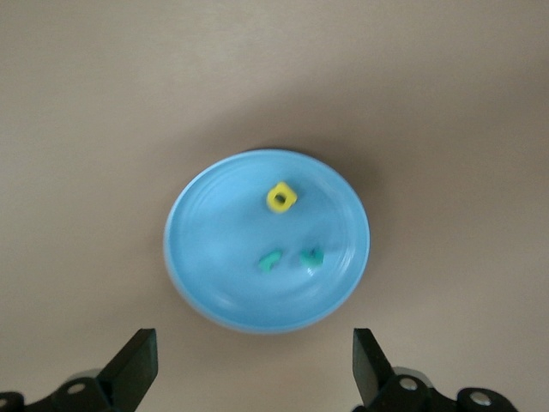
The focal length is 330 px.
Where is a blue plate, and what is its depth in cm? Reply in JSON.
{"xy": [221, 227], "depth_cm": 33.2}
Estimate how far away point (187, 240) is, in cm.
32.8
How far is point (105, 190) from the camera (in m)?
0.322
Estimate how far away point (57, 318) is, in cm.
37.3
